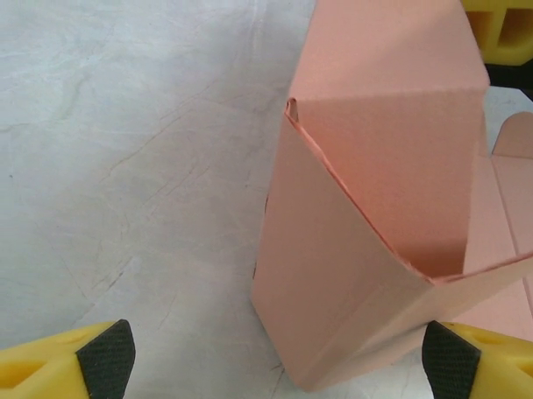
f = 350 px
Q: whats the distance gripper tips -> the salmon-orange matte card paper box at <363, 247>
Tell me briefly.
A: 4.2 cm from the fingertips.
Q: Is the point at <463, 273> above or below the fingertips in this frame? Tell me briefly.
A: The point at <463, 273> appears above the fingertips in the frame.
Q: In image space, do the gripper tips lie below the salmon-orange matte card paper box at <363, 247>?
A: Yes.
